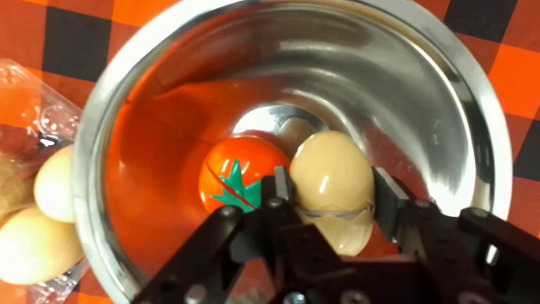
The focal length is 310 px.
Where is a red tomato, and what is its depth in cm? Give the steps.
Location: (242, 159)
Opposite edges: (209, 211), (263, 140)
Size in pixels = sqrt((263 - 209)^2 + (211 - 140)^2) = 89 px
True size: about 5.2 cm
Distance = focal length * true size / size in pixels = 310 * 5.2 / 89 = 18.1 cm
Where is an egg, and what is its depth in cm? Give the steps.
Location: (53, 178)
Opposite edges: (53, 154), (54, 219)
Size in pixels = sqrt((54 - 53)^2 + (219 - 154)^2) = 65 px
True size: about 3.6 cm
Distance = focal length * true size / size in pixels = 310 * 3.6 / 65 = 17.2 cm
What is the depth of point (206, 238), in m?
0.105
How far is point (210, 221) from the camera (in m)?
0.114
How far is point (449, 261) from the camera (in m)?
0.089
